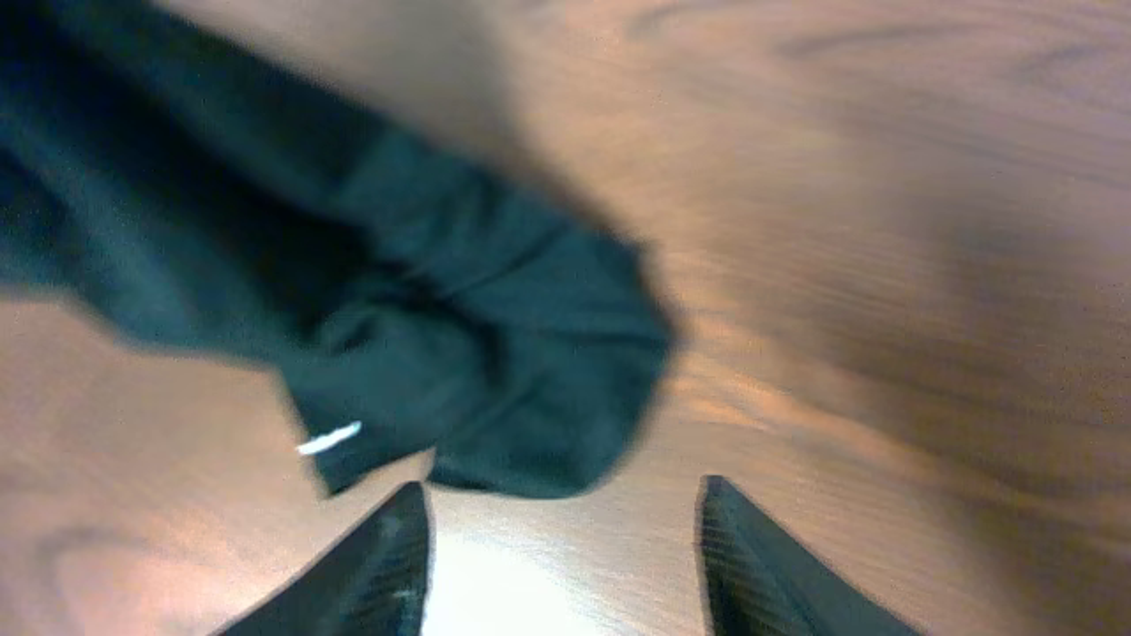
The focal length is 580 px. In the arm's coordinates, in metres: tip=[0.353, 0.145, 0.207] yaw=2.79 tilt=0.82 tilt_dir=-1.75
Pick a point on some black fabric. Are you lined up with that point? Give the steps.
Black fabric: at (359, 306)
Spot straight below the gripper: (637, 537)
Offset right in the image ≈ -0.157 m
Offset up in the image ≈ 0.127 m
Image right, in the arm's axes = (cos(yaw), sin(yaw)) = (cos(2.79), sin(2.79)) = (-0.939, 0.344)
Image up, in the arm's axes = (-sin(yaw), cos(yaw)) = (-0.344, -0.939)
Move = offset right * image right + offset up * image up = -0.157 * (-0.939, 0.344) + 0.127 * (-0.344, -0.939) = (0.104, -0.173) m
New position = tip + move = (0.353, 0.145) + (0.104, -0.173) = (0.457, -0.028) m
Distance to move = sqrt(0.104^2 + (-0.173)^2) = 0.202 m
Lined up (within 0.02 m)? 0.202 >= 0.02, so no
